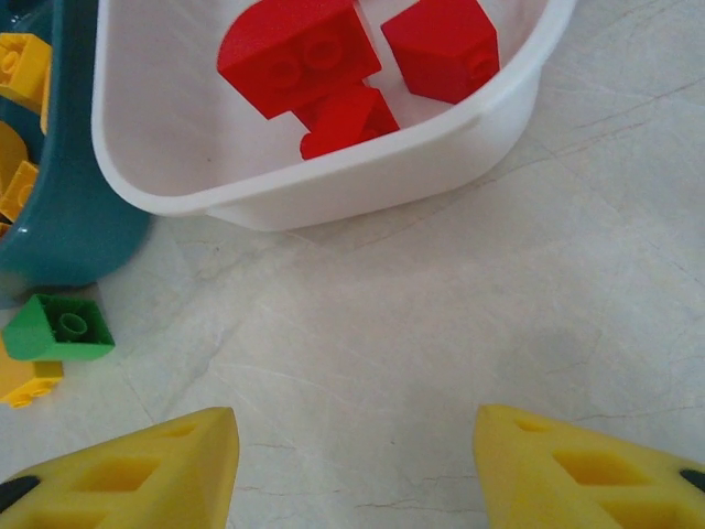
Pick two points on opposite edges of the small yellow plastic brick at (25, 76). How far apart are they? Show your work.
Actual span ~ 3.9 cm
Edge pixels: (25, 33), (25, 107)
Apparent span = 107 - 33 = 74 px
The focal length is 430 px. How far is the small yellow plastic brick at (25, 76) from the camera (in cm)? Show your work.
Depth = focal length * actual span / apparent span = 430 * 3.9 / 74 = 22.7 cm
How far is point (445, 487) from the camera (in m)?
0.147
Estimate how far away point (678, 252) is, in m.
0.136
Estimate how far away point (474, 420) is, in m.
0.148
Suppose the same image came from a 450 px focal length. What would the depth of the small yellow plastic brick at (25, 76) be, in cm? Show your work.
Depth = focal length * actual span / apparent span = 450 * 3.9 / 74 = 23.7 cm
